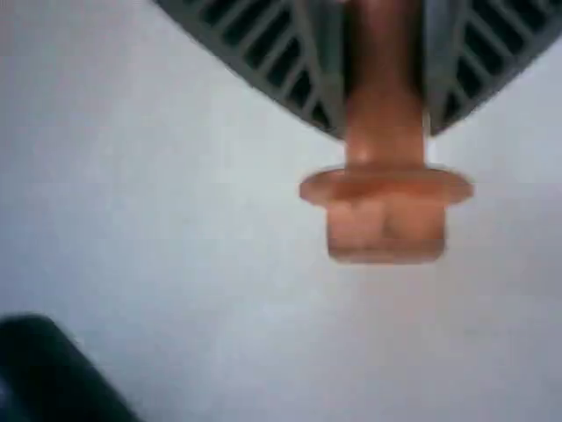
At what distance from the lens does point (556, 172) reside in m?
0.14

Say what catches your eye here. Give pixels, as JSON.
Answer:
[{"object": "copper bolt", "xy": [385, 212]}]
